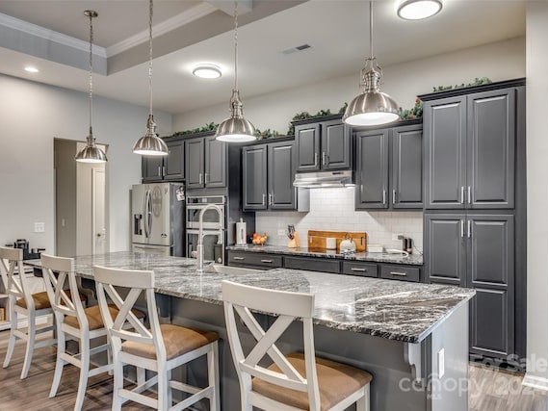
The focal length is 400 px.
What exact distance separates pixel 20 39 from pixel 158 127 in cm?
266

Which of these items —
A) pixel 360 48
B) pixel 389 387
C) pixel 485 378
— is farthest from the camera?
pixel 360 48

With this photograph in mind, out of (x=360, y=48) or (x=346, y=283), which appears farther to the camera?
(x=360, y=48)

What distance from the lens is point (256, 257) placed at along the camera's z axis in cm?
480

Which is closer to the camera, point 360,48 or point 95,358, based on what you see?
point 95,358

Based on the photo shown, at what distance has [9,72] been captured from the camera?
4576 millimetres

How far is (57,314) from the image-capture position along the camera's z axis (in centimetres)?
281

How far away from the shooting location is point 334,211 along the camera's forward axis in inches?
194

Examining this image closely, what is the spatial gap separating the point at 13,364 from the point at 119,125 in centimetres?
351

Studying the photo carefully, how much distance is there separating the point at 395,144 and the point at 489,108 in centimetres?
91

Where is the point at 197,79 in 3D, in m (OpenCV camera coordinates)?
(-0.94, -1.56, 4.91)

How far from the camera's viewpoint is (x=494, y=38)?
3.80 m

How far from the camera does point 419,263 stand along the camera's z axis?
372 centimetres

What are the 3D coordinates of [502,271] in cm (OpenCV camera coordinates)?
(189, 55, 337)

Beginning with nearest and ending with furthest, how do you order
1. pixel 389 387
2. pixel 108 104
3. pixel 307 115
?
pixel 389 387 < pixel 307 115 < pixel 108 104

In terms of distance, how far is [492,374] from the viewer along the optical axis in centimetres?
330

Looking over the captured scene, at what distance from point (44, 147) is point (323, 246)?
3.74 meters

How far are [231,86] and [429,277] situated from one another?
11.0 feet

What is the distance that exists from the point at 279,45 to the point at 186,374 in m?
3.03

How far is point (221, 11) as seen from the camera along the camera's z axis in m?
3.60

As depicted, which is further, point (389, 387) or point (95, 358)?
point (95, 358)

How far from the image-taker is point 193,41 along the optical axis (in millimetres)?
3871

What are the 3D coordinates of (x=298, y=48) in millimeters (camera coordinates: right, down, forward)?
(238, -1558, 3967)
